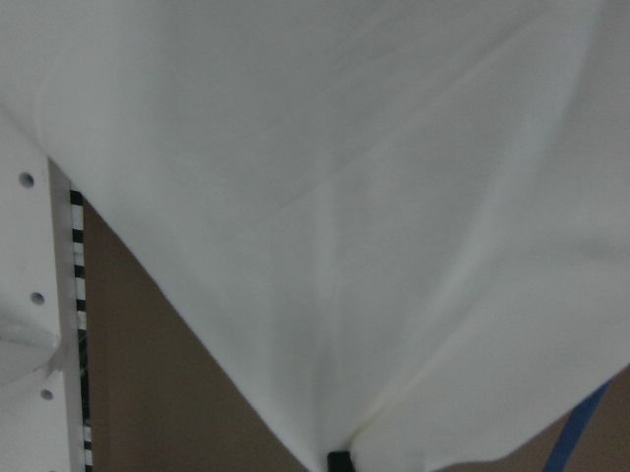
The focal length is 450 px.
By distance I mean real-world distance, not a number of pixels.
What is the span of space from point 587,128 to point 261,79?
138 mm

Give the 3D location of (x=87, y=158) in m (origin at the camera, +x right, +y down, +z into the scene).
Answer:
(-0.100, -0.033, 0.199)

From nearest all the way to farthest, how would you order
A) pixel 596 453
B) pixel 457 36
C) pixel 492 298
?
pixel 457 36, pixel 492 298, pixel 596 453

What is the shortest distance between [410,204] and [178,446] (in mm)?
191

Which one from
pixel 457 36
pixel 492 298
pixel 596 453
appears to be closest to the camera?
pixel 457 36

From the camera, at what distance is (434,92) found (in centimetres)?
19.1

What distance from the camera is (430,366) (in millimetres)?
201

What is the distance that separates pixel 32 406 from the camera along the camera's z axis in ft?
0.822

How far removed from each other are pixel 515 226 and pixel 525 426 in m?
0.095

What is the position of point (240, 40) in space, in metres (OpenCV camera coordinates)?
(-0.030, -0.078, 0.183)

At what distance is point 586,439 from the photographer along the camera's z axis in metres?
0.235

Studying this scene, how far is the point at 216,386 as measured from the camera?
9.55 inches

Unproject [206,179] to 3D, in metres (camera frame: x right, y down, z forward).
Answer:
(-0.049, -0.024, 0.202)

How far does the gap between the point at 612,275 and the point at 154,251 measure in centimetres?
20.4

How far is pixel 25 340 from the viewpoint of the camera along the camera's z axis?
0.237m

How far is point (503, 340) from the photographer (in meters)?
0.203

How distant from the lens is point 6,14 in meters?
0.182

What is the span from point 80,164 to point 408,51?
14.9 cm

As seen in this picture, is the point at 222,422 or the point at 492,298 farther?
the point at 222,422

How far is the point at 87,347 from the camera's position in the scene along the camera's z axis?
0.243 meters

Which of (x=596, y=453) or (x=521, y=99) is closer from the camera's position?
(x=521, y=99)

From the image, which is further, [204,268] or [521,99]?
[204,268]

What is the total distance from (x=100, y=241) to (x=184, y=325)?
0.058m
